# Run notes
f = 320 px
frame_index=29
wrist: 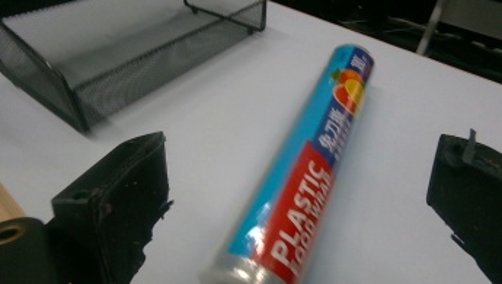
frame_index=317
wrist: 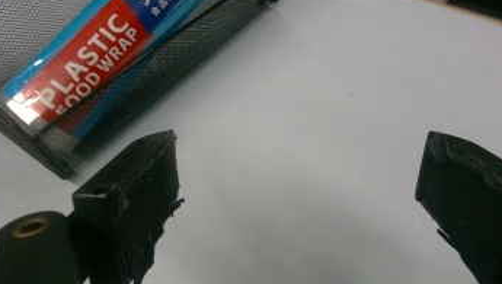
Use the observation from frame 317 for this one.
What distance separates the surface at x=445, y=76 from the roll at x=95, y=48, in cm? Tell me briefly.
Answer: Just about 32.1 cm.
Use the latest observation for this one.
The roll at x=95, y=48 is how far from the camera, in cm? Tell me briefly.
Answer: 22.9 cm, roughly.
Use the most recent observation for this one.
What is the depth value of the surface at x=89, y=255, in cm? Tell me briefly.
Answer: Somewhere near 7.0 cm.
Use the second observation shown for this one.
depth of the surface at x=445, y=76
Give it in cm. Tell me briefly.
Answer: 31.1 cm.
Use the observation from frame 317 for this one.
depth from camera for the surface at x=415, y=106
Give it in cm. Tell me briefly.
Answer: It's 28.8 cm away.
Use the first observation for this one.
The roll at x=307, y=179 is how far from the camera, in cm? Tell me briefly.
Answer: The depth is 22.2 cm.
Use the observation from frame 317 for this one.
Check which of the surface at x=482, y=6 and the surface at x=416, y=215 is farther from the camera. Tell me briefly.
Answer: The surface at x=482, y=6 is the more distant one.
